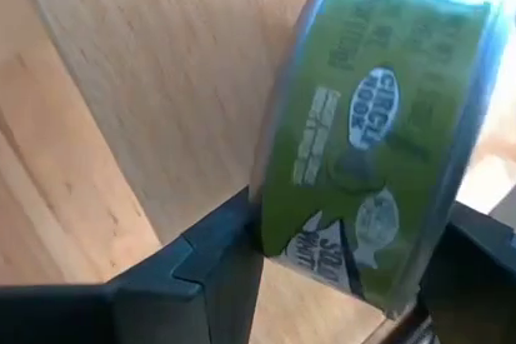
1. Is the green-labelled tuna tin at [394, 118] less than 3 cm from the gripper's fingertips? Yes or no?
No.
